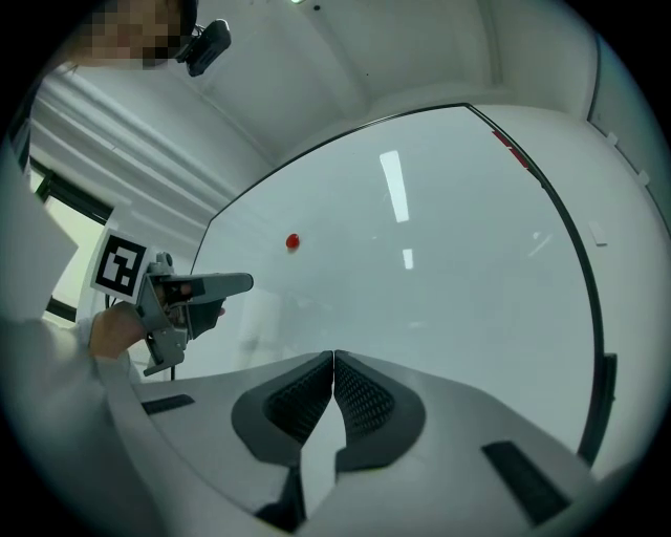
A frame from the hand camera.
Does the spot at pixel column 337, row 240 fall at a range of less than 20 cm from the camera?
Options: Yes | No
No
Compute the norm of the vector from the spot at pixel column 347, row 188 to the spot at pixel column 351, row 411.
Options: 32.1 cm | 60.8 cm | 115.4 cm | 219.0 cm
32.1 cm
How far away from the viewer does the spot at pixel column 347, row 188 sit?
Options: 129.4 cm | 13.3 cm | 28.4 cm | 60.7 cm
28.4 cm
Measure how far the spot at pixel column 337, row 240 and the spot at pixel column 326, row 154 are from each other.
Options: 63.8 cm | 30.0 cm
30.0 cm
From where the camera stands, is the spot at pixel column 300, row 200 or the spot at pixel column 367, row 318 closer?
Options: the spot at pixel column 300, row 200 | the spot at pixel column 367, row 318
the spot at pixel column 367, row 318
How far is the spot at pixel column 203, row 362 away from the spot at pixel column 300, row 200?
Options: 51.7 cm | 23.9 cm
51.7 cm
